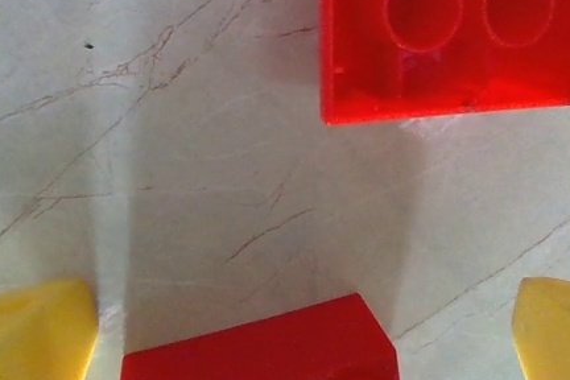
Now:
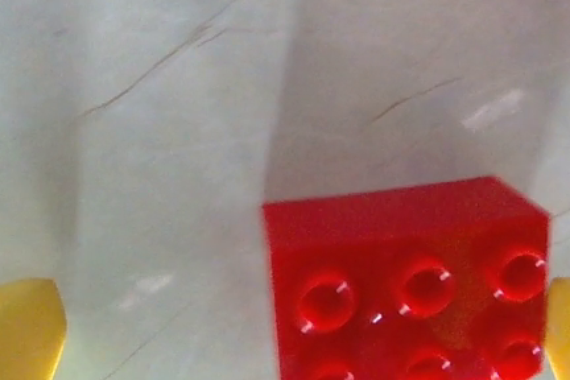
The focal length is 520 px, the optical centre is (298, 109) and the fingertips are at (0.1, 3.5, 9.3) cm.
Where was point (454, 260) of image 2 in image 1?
out of view
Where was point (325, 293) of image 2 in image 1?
out of view
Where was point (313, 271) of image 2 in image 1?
out of view
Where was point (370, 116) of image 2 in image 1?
[225, 257]
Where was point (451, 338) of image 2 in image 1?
out of view
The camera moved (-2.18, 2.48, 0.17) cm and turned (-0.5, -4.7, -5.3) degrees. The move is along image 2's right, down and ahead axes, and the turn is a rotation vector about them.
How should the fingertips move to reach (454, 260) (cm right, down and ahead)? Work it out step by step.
Same point in image 1: out of view, so can't triangulate
Depth by eye ≈ 8.4 cm
Right of the camera = (x - centre x) * depth / focal length = (454 - 298) * 8.4 / 520 = 2.5 cm
Down from the camera = (y - centre y) * depth / focal length = (260 - 109) * 8.4 / 520 = 2.4 cm
Offset = (right, down, depth) - fingertips = (2.5, 2.4, 8.4) - (0.1, 3.5, 9.3) = (2.4, -1.1, -0.9) cm
Is that point where the fingertips would close? maybe
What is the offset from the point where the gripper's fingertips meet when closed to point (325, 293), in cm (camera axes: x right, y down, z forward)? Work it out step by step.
Same point in image 1: out of view, so can't triangulate
Depth by eye ≈ 8.1 cm
Right of the camera = (x - centre x) * depth / focal length = (325 - 298) * 8.1 / 520 = 0.4 cm
Down from the camera = (y - centre y) * depth / focal length = (293 - 109) * 8.1 / 520 = 2.9 cm
Offset = (right, down, depth) - fingertips = (0.4, 2.9, 8.1) - (0.1, 3.5, 9.3) = (0.3, -0.6, -1.2) cm
Is that point where the fingertips would close? maybe
